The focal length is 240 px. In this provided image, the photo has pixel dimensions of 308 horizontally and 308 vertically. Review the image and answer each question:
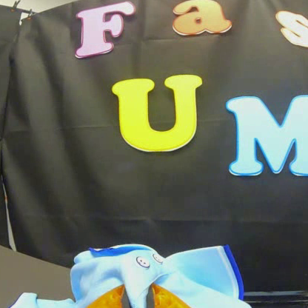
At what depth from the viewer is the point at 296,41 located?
712mm

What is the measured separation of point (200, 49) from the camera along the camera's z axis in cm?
82.0

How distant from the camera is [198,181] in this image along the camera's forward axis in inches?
31.75

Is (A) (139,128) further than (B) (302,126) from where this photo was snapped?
Yes

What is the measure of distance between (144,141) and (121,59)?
389 millimetres

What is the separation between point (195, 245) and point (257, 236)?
0.224 m

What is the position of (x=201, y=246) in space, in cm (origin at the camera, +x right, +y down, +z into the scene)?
(17.5, 37.3, 79.2)

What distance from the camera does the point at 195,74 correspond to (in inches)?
32.38

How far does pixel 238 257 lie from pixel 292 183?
1.139 ft

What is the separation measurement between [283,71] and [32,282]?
97.3cm

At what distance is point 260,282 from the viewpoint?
2.337 feet

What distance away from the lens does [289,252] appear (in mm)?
685

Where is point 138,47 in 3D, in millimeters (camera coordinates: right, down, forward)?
(-53, -486, 872)

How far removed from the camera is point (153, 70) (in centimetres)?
86.2

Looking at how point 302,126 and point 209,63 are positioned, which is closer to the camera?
point 302,126

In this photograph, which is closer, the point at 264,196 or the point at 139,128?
the point at 264,196

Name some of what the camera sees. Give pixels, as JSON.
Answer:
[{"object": "light blue garment", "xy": [175, 276]}]

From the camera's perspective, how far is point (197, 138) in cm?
81.5
